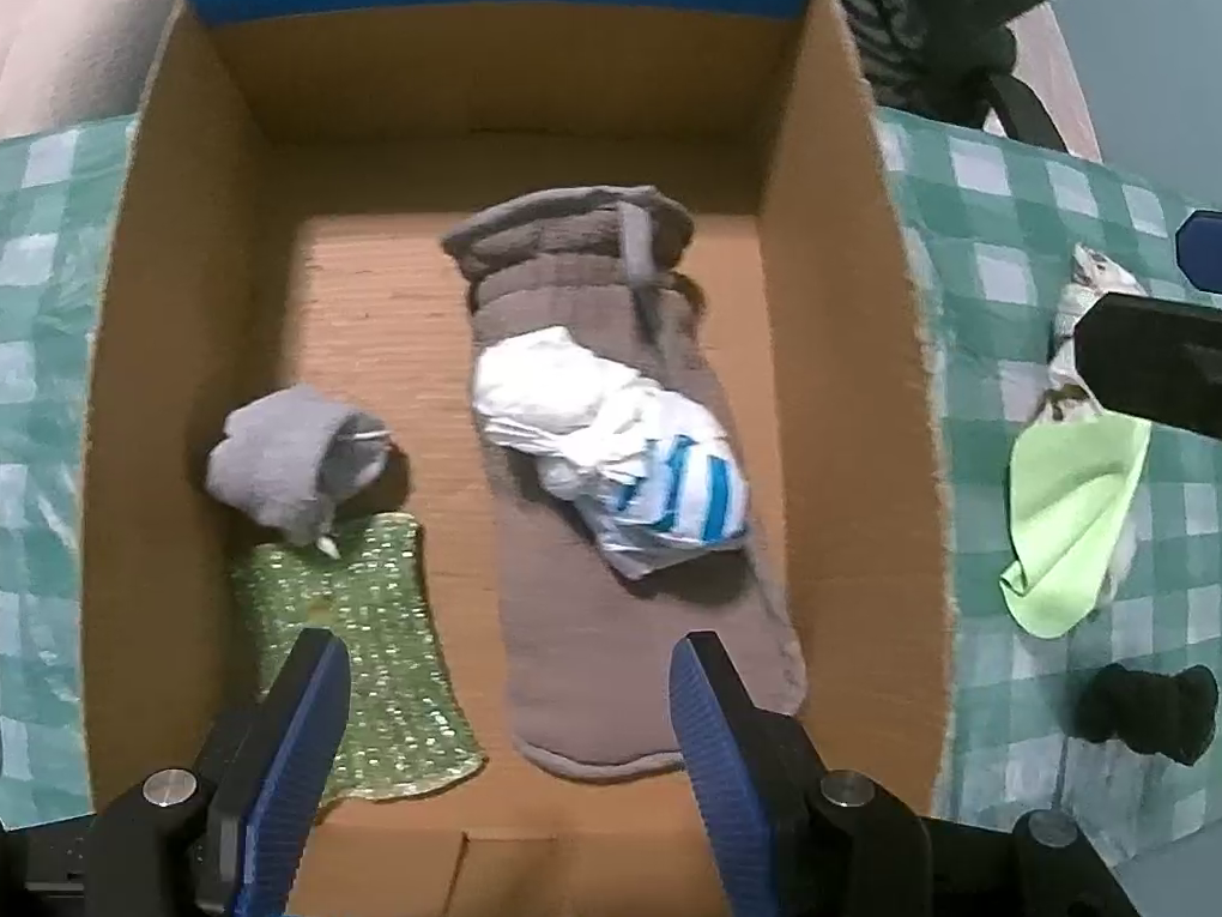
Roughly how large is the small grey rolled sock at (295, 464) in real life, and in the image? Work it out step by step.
Actual size ≈ 5.0 cm
Endpoints: (262, 526), (331, 398)
Apparent size = √((331 − 262)² + (526 − 398)²) = 145 px
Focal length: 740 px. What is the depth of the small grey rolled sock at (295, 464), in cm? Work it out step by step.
Depth = focal length × actual size / apparent size = 740 × 5.0 / 145 = 25.5 cm
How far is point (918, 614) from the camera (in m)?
0.174
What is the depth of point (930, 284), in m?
0.295
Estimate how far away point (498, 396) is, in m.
0.208
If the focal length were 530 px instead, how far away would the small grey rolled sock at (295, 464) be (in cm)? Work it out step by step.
Depth = focal length × actual size / apparent size = 530 × 5.0 / 145 = 18.3 cm
